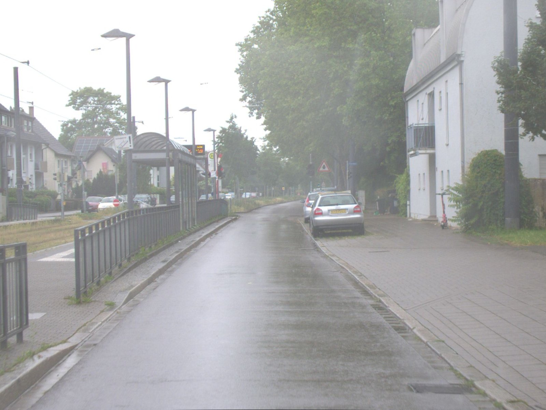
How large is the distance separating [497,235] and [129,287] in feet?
55.5

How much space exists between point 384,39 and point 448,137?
629 inches

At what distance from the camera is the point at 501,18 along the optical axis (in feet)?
124

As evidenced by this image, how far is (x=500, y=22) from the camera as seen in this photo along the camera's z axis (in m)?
37.7

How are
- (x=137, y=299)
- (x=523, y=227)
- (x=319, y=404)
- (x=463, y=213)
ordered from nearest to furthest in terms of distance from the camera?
(x=319, y=404) → (x=137, y=299) → (x=523, y=227) → (x=463, y=213)

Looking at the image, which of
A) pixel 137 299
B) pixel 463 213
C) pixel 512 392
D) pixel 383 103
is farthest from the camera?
pixel 383 103

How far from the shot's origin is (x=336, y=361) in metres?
10.7

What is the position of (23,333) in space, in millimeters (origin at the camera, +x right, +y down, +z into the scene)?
(-2408, 1232, 11251)

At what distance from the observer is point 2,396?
828 cm

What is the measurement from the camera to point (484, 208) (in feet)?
112

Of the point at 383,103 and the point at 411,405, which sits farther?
the point at 383,103

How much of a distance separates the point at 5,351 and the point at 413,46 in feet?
163

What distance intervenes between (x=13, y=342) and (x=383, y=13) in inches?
2087

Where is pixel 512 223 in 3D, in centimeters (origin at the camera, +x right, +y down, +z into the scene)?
(683, 53, 3345)

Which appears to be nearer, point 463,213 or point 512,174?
point 512,174

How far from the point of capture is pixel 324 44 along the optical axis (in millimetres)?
58816

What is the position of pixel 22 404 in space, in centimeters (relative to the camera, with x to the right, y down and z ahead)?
(-180, 142, 839)

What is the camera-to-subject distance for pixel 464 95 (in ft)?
132

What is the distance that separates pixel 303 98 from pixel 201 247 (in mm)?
31289

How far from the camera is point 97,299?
15593 millimetres

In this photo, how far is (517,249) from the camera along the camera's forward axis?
1028 inches

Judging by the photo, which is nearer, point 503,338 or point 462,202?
point 503,338

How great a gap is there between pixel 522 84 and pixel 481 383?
21.8m
